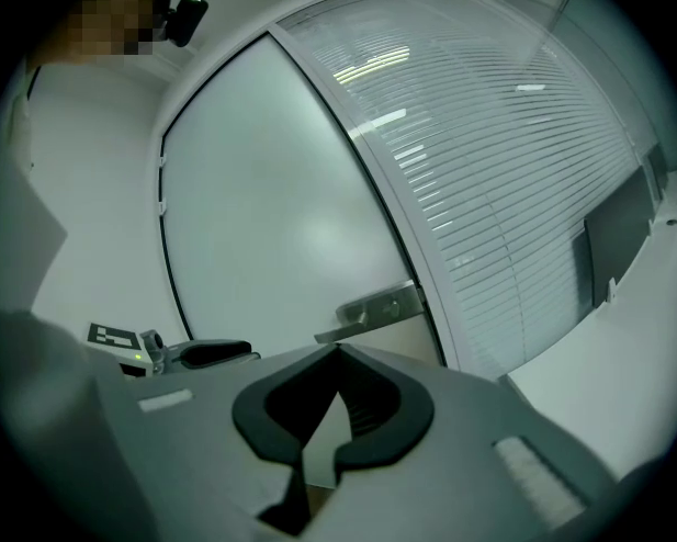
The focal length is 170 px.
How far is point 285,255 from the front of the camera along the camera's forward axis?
1.223 feet

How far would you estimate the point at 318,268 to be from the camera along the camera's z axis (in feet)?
1.17

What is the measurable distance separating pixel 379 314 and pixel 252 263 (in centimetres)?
33.0

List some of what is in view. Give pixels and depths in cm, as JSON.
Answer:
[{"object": "handle", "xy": [376, 312], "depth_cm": 30.7}]

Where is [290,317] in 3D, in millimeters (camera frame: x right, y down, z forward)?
(-117, 114, 389)

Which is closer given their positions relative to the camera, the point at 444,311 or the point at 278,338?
the point at 444,311

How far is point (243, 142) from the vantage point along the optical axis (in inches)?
14.73

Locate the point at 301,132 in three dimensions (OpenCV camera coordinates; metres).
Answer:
(-0.092, -0.340, 0.327)

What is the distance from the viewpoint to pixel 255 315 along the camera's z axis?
419 mm

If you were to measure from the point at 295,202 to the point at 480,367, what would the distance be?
553 mm

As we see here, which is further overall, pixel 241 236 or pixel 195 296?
pixel 195 296

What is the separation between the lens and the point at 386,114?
0.26 m

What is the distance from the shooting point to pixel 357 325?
0.30 meters

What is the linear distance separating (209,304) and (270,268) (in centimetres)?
31.0

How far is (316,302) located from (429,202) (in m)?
0.31

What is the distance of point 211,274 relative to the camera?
455 millimetres

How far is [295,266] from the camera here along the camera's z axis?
0.37 meters

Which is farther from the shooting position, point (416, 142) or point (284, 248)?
point (284, 248)
